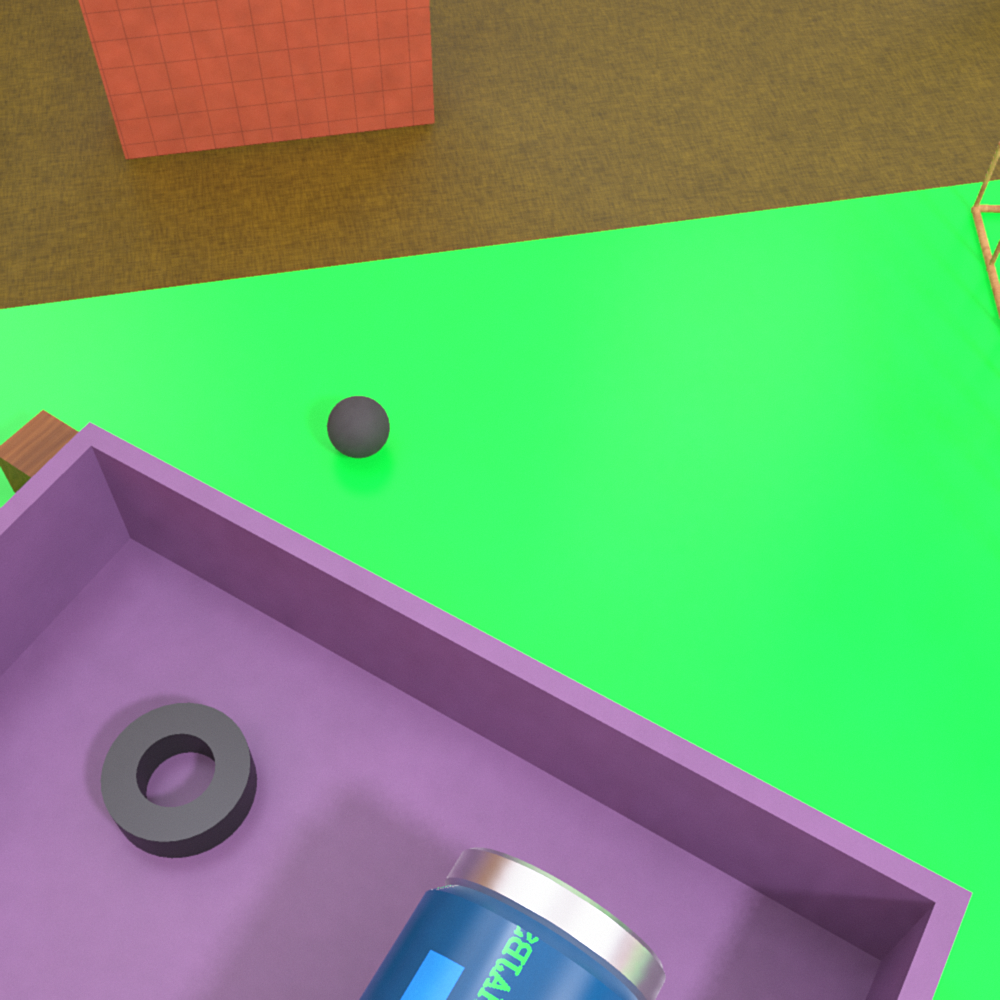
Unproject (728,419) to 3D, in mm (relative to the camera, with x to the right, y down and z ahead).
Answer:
(119, -42, 642)

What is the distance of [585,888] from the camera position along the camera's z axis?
49.5 centimetres

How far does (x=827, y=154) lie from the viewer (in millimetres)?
2073

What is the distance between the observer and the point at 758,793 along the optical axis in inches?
17.46

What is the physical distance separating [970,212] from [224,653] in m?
0.51

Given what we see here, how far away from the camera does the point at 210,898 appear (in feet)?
1.61

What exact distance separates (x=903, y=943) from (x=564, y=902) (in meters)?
0.14

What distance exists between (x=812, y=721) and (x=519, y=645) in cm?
13.4

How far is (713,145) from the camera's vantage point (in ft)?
6.84

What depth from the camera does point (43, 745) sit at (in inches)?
20.84

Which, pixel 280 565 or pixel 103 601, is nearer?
pixel 280 565

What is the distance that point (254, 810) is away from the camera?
513mm

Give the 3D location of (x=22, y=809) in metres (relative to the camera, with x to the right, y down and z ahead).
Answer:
(-0.199, 0.129, 0.513)

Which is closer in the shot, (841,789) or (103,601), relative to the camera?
(841,789)

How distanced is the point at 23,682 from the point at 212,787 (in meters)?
0.11

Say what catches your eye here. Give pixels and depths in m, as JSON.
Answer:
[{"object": "ball", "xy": [358, 426], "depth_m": 0.601}]

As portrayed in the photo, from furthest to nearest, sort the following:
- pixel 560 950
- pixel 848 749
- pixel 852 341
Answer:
1. pixel 852 341
2. pixel 848 749
3. pixel 560 950

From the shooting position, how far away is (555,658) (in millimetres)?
559
